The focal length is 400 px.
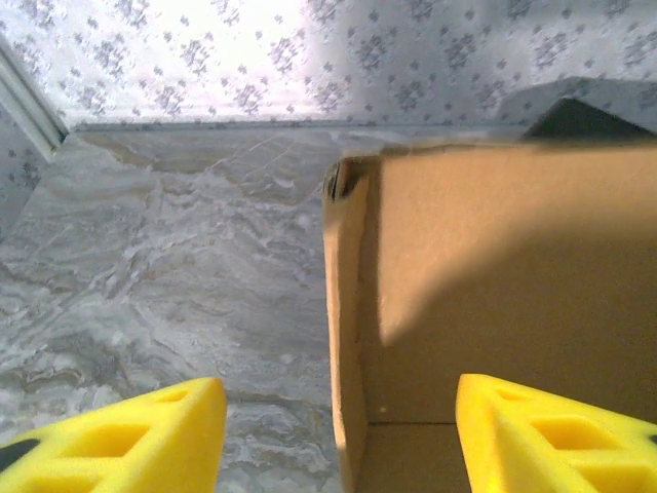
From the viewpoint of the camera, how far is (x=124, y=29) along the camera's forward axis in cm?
50.1

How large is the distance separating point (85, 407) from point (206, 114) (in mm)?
419

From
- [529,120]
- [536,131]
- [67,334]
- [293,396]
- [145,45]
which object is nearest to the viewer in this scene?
[293,396]

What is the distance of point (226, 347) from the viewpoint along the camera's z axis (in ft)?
1.315

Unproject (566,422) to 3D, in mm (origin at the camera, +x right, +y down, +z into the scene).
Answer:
(41, 31, 69)

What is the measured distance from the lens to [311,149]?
22.19 inches

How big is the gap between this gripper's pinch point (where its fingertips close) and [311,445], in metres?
0.290

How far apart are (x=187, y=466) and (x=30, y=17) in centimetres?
63.2

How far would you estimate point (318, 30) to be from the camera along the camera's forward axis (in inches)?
19.66

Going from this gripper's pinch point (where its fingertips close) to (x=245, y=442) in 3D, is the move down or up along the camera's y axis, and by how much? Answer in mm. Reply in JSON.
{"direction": "down", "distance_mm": 136}

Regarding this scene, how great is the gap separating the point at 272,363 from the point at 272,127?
358 millimetres

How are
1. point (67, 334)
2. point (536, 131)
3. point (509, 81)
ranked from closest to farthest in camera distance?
point (67, 334) < point (536, 131) < point (509, 81)

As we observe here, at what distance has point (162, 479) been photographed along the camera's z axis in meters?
0.063

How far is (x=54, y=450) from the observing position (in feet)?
0.201

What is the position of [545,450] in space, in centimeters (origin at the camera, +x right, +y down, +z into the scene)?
(3.1, 3.0, 5.9)

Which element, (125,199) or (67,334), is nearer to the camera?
(67,334)

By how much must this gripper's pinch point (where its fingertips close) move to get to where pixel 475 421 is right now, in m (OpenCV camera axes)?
(0.028, 0.000, -0.011)

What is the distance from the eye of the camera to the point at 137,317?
1.382ft

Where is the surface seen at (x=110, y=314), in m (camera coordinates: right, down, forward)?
(-0.237, 0.072, 0.425)

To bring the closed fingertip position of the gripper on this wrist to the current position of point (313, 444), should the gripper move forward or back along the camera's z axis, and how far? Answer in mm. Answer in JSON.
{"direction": "forward", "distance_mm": 256}

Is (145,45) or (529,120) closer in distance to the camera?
(145,45)

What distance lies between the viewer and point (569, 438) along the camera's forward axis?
0.071 meters

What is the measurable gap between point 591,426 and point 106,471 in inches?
3.02

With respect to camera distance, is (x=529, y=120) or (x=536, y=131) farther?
(x=529, y=120)

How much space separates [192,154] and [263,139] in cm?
10.2

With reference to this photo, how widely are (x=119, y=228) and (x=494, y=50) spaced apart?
0.526m

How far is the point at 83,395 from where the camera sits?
0.377 metres
